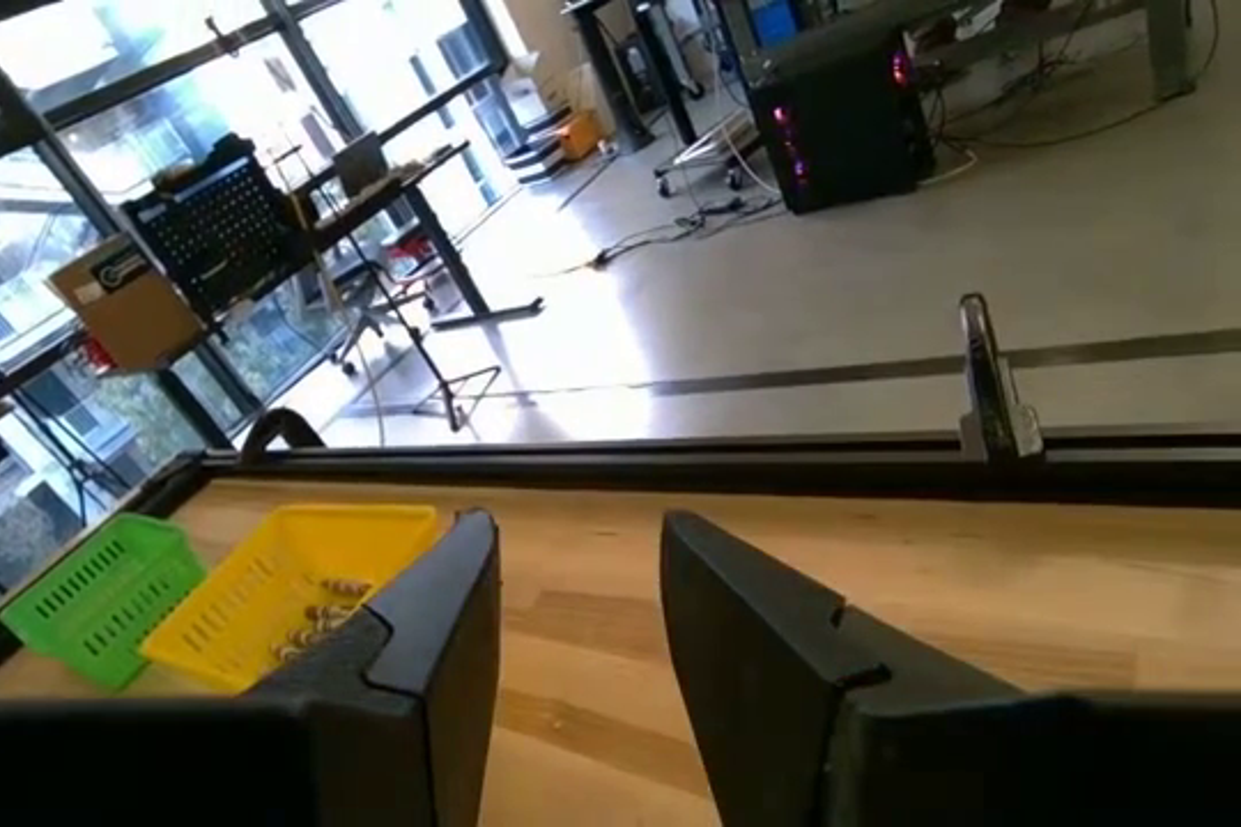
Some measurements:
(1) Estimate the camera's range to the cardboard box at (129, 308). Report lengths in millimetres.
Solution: 2242
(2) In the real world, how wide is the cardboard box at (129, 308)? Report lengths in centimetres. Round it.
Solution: 27
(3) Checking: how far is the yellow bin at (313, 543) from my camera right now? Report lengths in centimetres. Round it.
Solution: 45
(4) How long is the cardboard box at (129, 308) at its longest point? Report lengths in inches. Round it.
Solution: 15
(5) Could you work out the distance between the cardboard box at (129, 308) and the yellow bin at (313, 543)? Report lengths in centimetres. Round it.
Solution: 212
